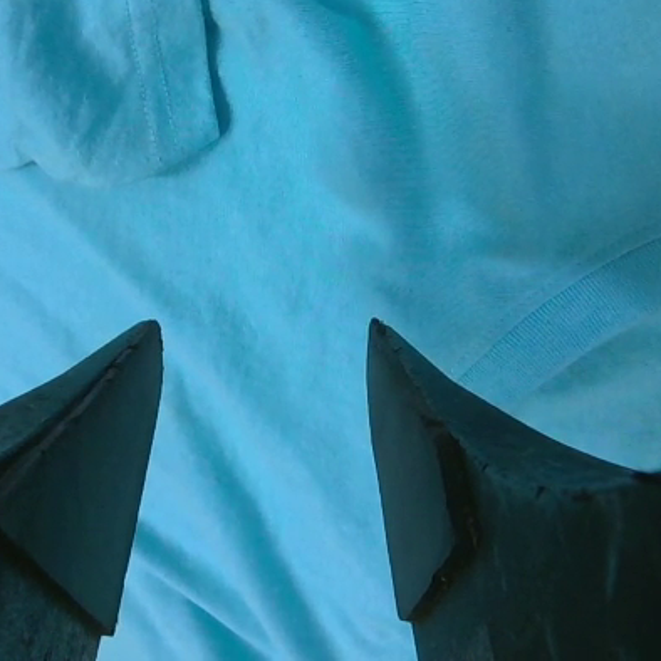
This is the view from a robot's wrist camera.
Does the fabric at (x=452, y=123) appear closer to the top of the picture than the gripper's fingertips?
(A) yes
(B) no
(A)
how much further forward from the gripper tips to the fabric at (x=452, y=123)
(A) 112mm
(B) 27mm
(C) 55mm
(C)
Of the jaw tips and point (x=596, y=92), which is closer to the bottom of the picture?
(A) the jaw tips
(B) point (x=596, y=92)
(A)
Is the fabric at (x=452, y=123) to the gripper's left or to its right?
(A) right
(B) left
(A)
